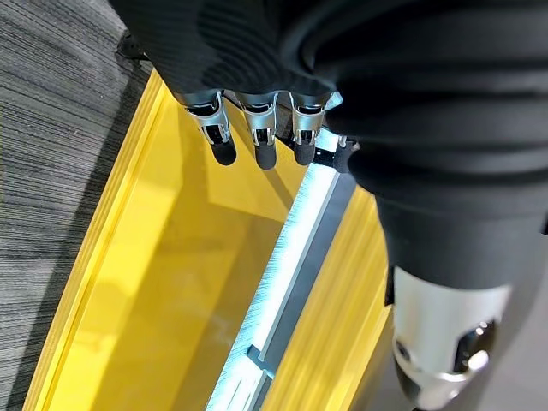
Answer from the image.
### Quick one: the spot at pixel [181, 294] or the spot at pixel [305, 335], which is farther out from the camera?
the spot at pixel [181, 294]

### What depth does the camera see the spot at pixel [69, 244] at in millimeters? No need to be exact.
445 mm

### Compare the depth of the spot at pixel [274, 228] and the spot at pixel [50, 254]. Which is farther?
the spot at pixel [274, 228]

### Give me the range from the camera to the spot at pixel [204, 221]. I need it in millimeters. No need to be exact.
425 mm

